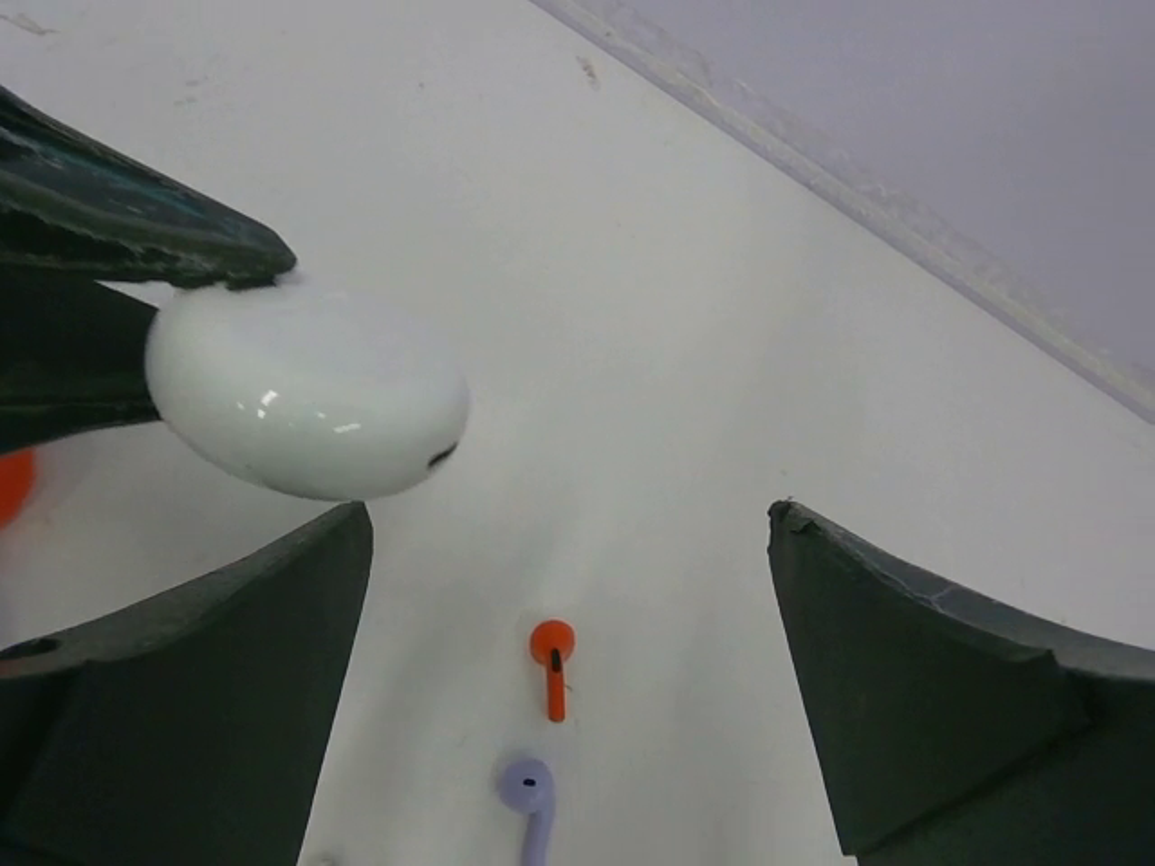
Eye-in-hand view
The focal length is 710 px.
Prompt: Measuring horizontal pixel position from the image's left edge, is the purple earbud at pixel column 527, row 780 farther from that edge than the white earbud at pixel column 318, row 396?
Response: yes

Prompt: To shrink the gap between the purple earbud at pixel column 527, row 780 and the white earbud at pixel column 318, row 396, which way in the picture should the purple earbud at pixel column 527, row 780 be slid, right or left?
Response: left

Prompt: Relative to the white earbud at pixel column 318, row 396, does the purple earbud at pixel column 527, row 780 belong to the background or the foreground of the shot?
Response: the background

